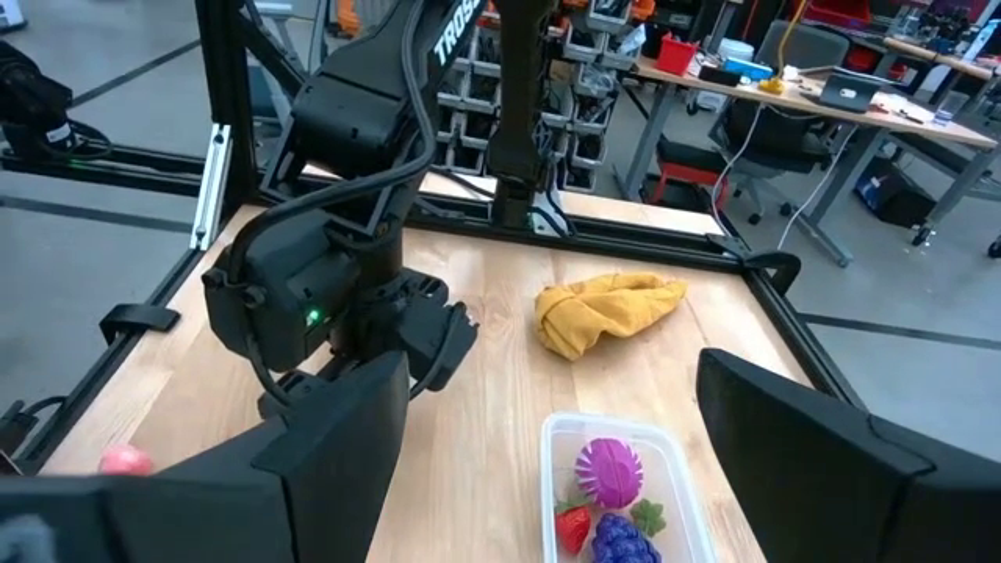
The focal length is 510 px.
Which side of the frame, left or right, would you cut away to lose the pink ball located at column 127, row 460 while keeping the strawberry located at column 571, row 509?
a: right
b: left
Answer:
b
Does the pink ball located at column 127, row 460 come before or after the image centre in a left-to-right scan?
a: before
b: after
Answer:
a
